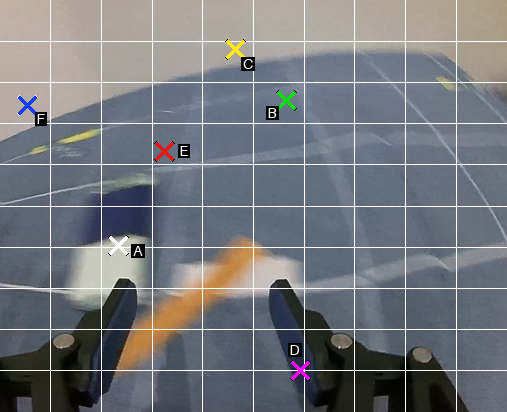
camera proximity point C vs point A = Point A
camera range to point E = 28.1 centimeters
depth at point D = 7.5 centimeters
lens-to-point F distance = 41.9 centimeters
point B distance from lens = 31.1 centimeters
